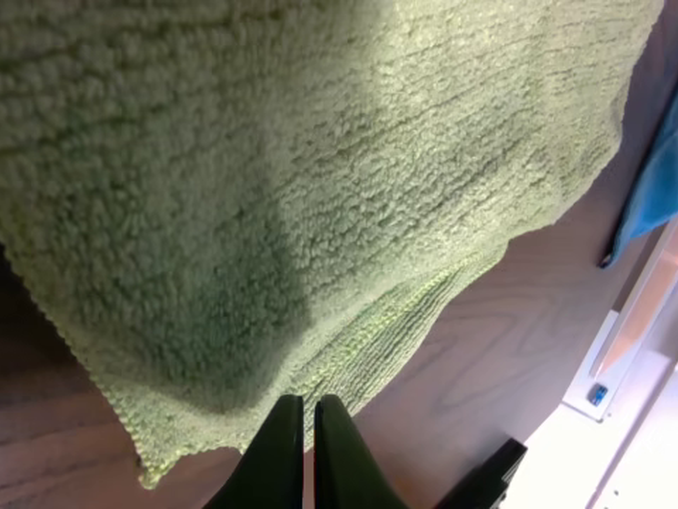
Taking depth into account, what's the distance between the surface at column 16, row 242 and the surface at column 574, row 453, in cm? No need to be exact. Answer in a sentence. The 3D distance between the surface at column 16, row 242 and the surface at column 574, row 453 comes to 417 centimetres.
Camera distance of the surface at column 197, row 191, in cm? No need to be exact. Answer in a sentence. The depth of the surface at column 197, row 191 is 7 centimetres.
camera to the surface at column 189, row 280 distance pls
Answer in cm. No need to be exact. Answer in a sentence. The estimated depth of the surface at column 189, row 280 from the camera is 7 centimetres.
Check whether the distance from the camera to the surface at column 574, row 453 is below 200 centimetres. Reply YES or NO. NO
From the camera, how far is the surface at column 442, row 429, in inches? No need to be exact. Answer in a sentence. Measured from the camera, the surface at column 442, row 429 is 12 inches away.
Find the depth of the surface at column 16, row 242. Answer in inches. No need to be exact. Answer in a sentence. From where the picture was taken, the surface at column 16, row 242 is about 2 inches away.
